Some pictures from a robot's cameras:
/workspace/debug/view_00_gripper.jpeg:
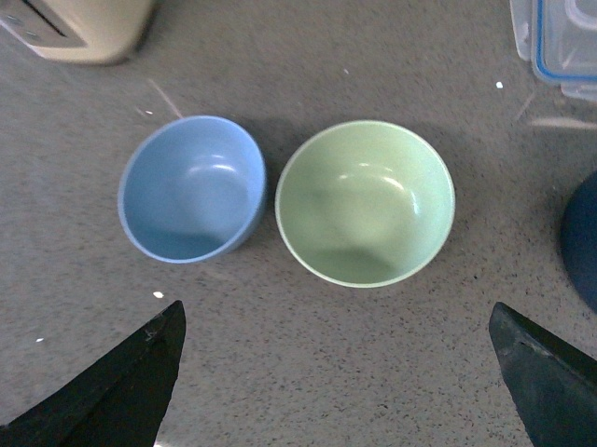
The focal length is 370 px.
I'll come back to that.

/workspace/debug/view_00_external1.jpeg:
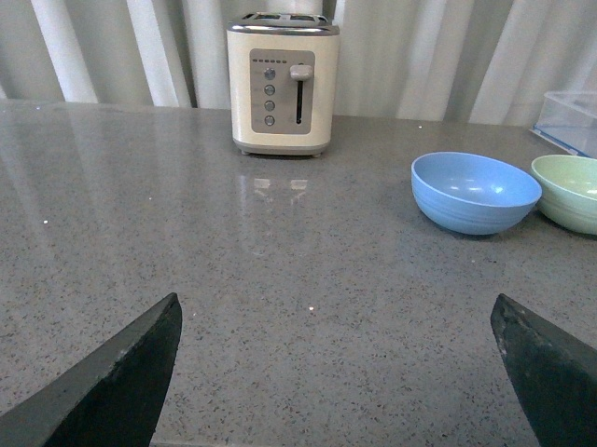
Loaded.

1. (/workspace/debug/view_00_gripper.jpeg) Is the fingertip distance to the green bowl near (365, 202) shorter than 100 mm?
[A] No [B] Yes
A
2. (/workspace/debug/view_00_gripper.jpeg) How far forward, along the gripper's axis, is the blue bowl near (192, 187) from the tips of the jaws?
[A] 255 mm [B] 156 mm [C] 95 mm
A
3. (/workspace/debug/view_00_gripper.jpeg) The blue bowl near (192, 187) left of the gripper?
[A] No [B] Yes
B
